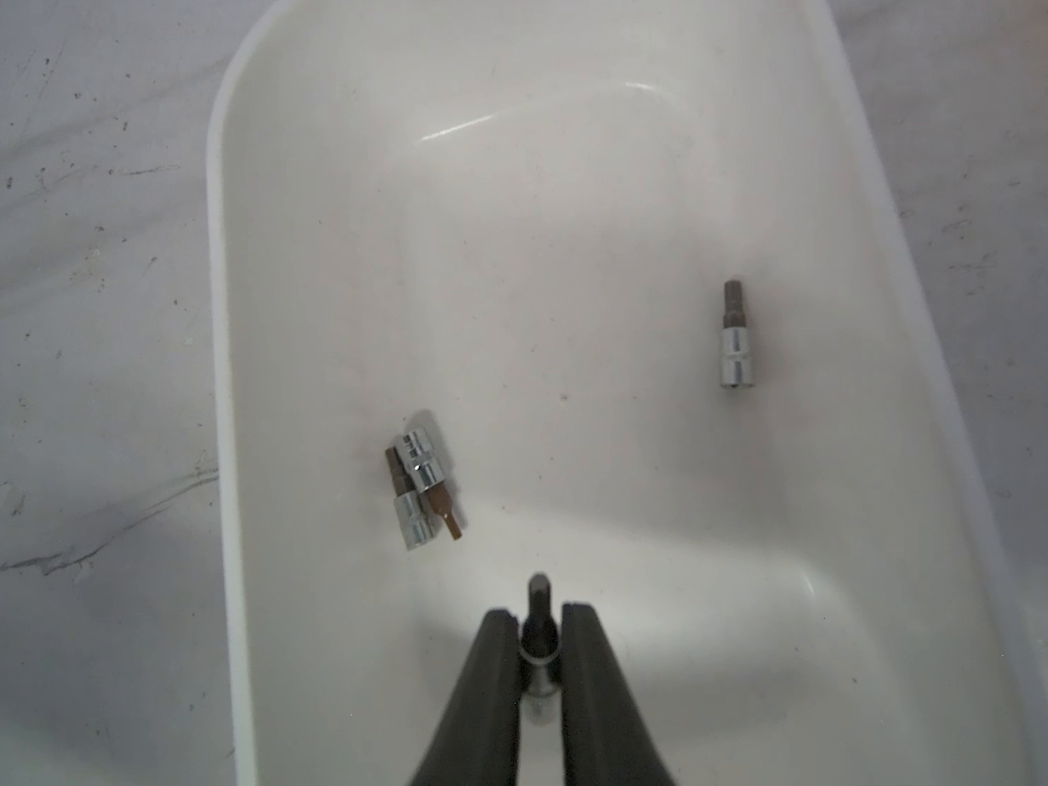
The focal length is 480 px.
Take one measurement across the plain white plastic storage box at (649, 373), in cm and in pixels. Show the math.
True span ≈ 16.5 cm
Edge pixels: (217, 392), (942, 361)
Span in pixels = √((942 − 217)² + (392 − 361)²) = 726 px
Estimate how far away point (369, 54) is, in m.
0.16
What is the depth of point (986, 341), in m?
0.15
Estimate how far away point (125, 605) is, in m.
0.19
